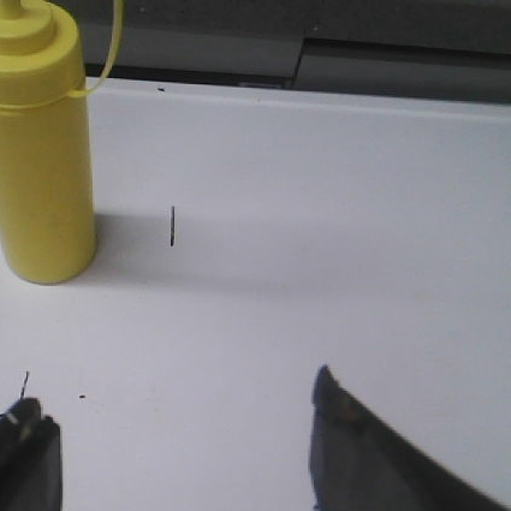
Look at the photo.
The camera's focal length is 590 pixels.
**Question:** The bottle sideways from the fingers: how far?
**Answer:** Left 75mm

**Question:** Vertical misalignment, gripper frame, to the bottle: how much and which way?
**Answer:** Up 28mm

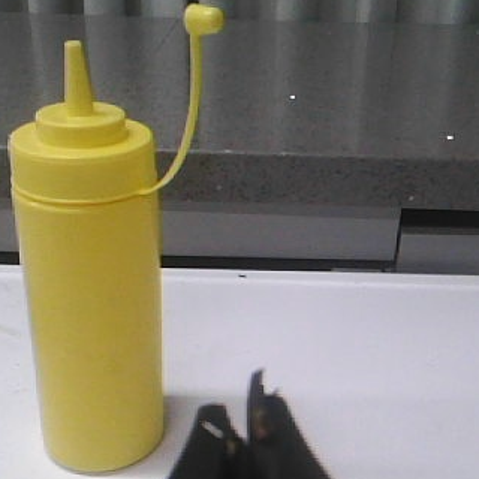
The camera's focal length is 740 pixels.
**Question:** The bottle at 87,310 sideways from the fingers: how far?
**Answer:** Left 66mm

